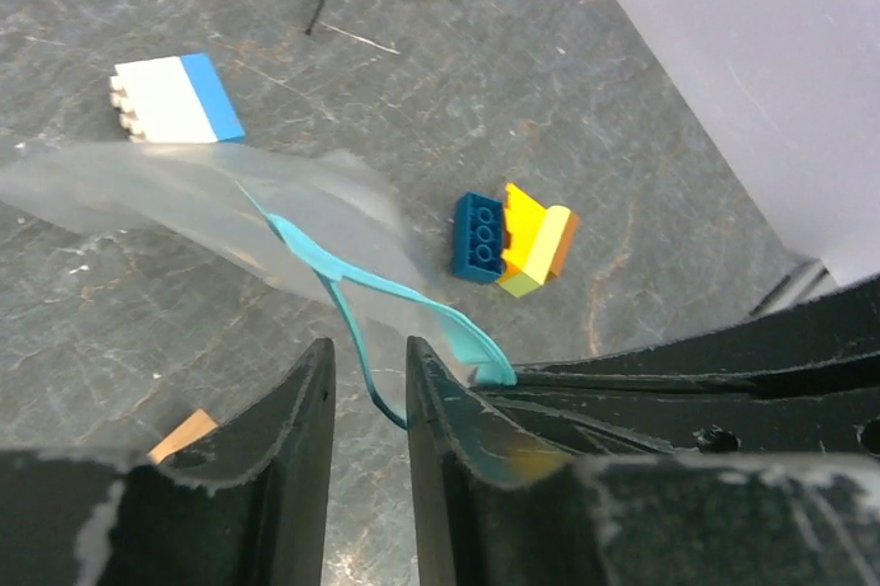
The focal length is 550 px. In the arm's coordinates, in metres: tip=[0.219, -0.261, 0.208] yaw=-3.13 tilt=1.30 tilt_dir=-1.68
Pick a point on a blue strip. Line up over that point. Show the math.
Blue strip: pixel (200, 71)
Spot straight below the gripper: (239, 438)
Offset right in the image: about -0.050 m
Offset up in the image: about 0.220 m
Image right, in the arm's axes = (cos(yaw), sin(yaw)) = (cos(-3.13), sin(-3.13)) = (-1.000, -0.012)
Image up, in the arm's axes = (-sin(yaw), cos(yaw)) = (0.012, -1.000)
Move = offset right * image right + offset up * image up = -0.050 * (-1.000, -0.012) + 0.220 * (0.012, -1.000) = (0.053, -0.219) m
Target = tip + move = (0.219, -0.261) + (0.053, -0.219) = (0.272, -0.480) m
Length of the move = sqrt(0.053^2 + (-0.219)^2) = 0.225 m
Lined up already (within 0.02 m)? 0.225 >= 0.02, so no
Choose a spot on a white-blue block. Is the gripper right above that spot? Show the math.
White-blue block: pixel (171, 97)
Spot straight below the gripper: (239, 438)
Offset right in the image: about -0.065 m
Offset up in the image: about 0.196 m
Image right, in the arm's axes = (cos(yaw), sin(yaw)) = (cos(-3.13), sin(-3.13)) = (-1.000, -0.012)
Image up, in the arm's axes = (-sin(yaw), cos(yaw)) = (0.012, -1.000)
Move = offset right * image right + offset up * image up = -0.065 * (-1.000, -0.012) + 0.196 * (0.012, -1.000) = (0.067, -0.195) m
Target = tip + move = (0.219, -0.261) + (0.067, -0.195) = (0.286, -0.456) m
Length of the move = sqrt(0.067^2 + (-0.195)^2) = 0.206 m
Lined up (within 0.02 m)? 0.206 >= 0.02, so no
